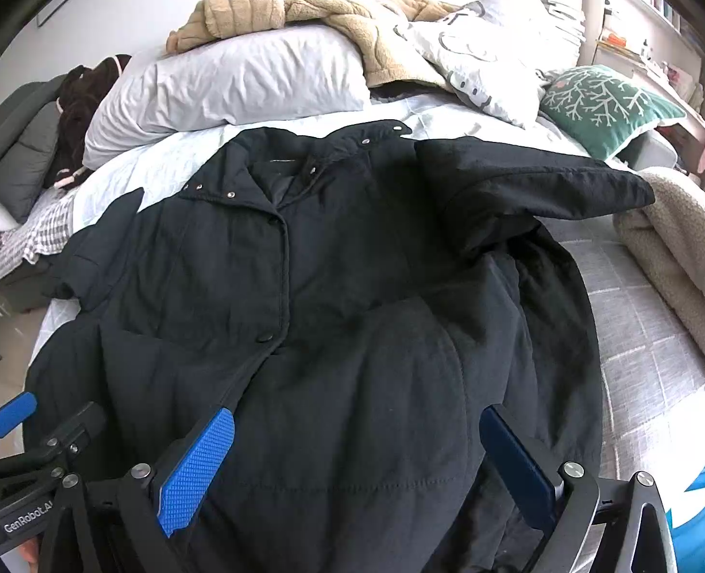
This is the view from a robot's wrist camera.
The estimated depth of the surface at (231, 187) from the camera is fifteen inches.
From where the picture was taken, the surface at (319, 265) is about eleven inches away.
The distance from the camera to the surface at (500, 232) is ten inches.
